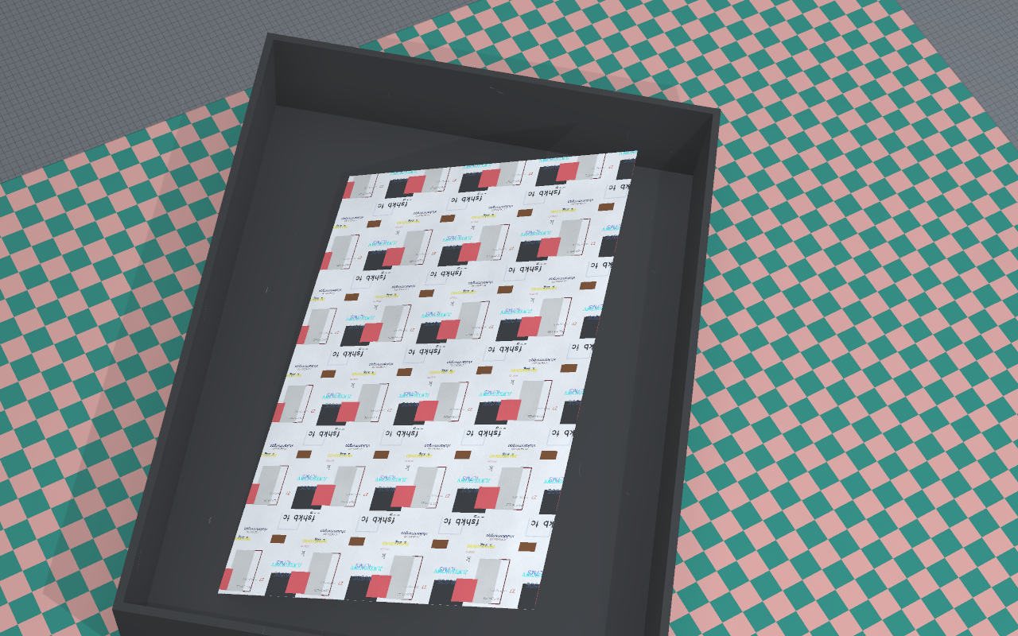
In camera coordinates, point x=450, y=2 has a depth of 214.9 centimeters.
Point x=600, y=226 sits 103.8 centimeters from the camera.
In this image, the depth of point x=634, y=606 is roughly 104.0 centimeters.
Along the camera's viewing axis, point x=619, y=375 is 111.5 centimeters out.
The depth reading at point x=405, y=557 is 97.4 centimeters.
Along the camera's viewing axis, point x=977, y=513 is 109.3 centimeters out.
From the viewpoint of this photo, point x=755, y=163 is 121.0 centimeters away.
